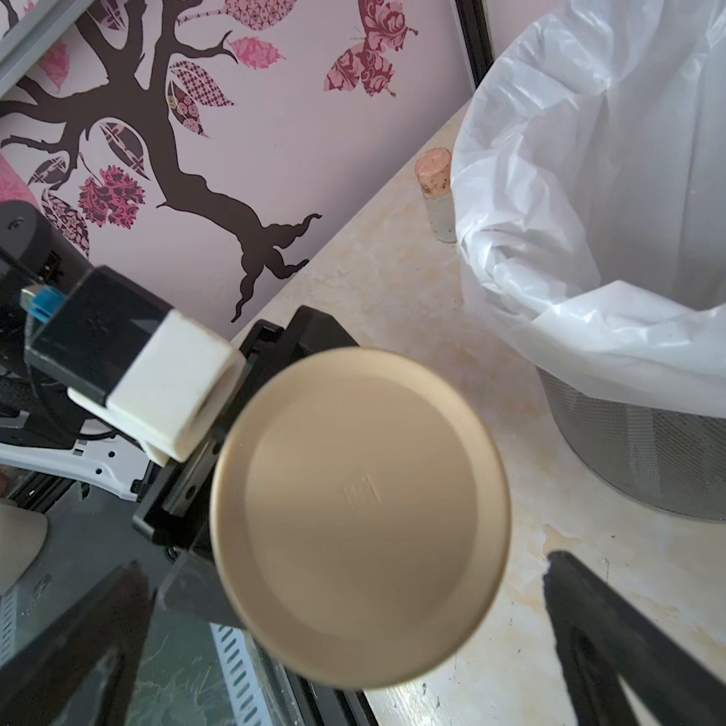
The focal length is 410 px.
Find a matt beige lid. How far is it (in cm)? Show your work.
Position in the image: (363, 497)
Opposite edges: (217, 562), (503, 473)
Apparent span = sqrt((503 - 217)**2 + (562 - 473)**2) = 300 px
Real span ~ 7.7 cm
Depth = focal length * real span / apparent span = 410 * 7.7 / 300 = 10.5 cm
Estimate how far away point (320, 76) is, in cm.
64.6
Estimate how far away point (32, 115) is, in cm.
50.5
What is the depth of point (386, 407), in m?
0.115
